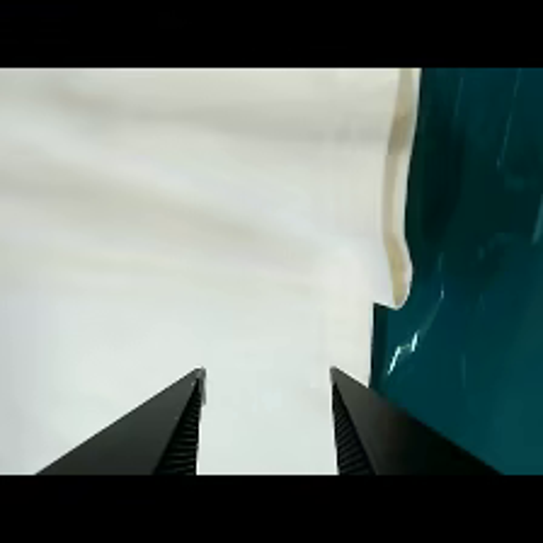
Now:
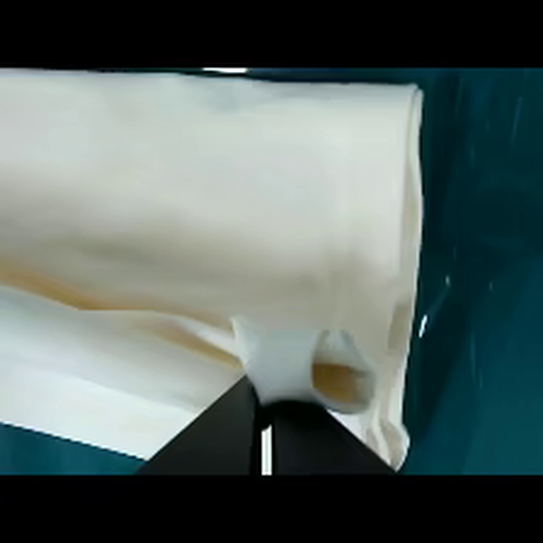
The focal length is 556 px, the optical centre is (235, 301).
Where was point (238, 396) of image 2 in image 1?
on the gripper
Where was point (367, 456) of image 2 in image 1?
on the gripper
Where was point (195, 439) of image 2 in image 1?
on the gripper
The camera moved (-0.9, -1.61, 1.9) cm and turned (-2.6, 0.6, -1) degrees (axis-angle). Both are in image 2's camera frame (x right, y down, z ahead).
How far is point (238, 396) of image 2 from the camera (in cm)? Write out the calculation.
In image 1: it moves with the camera, so can't triangulate
Estimated depth: about 14.5 cm
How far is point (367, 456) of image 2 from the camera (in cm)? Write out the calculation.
In image 1: it moves with the camera, so can't triangulate
Estimated depth: about 11.2 cm
